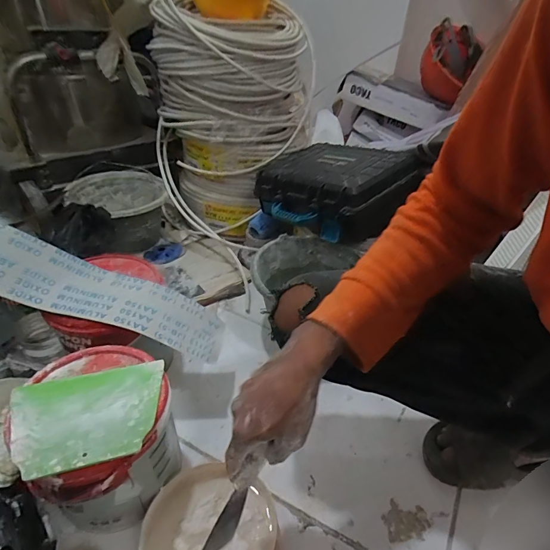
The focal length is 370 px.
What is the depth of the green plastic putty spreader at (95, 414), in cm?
44.2
